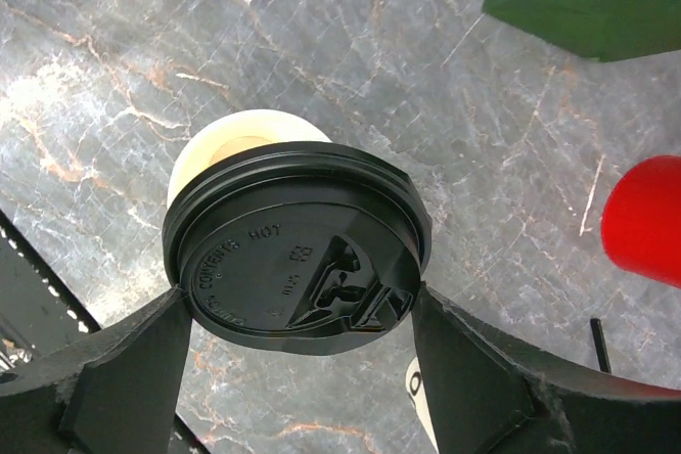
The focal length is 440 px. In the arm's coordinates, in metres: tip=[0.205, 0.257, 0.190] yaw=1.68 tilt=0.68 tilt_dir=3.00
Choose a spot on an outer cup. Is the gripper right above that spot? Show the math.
Outer cup: pixel (253, 128)
Where the gripper would land: (302, 296)
Gap right in the picture ≈ -0.009 m
Gap up in the picture ≈ 0.057 m
Picture right, in the arm's axes = (cos(yaw), sin(yaw)) = (cos(1.68), sin(1.68)) = (-0.109, 0.994)
Picture up, in the arm's axes = (-sin(yaw), cos(yaw)) = (-0.994, -0.109)
Move = gap right × picture right + gap up × picture up = -0.009 × (-0.109, 0.994) + 0.057 × (-0.994, -0.109) = (-0.056, -0.015) m
New position = tip + move = (0.205, 0.257) + (-0.056, -0.015) = (0.149, 0.242) m
Distance to move = √((-0.056)² + (-0.015)²) = 0.058 m
Lined up (within 0.02 m)? 0.058 ≥ 0.02, so no
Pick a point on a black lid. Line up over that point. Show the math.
Black lid: pixel (298, 225)
Where the gripper would land: (302, 296)
Gap right in the picture ≈ -0.004 m
Gap up in the picture ≈ 0.028 m
Picture right, in the arm's axes = (cos(yaw), sin(yaw)) = (cos(1.68), sin(1.68)) = (-0.109, 0.994)
Picture up, in the arm's axes = (-sin(yaw), cos(yaw)) = (-0.994, -0.109)
Move = gap right × picture right + gap up × picture up = -0.004 × (-0.109, 0.994) + 0.028 × (-0.994, -0.109) = (-0.027, -0.007) m
New position = tip + move = (0.205, 0.257) + (-0.027, -0.007) = (0.178, 0.250) m
Distance to move = √((-0.027)² + (-0.007)²) = 0.028 m
Lined up before the move (within 0.02 m)? 0.028 ≥ 0.02, so no
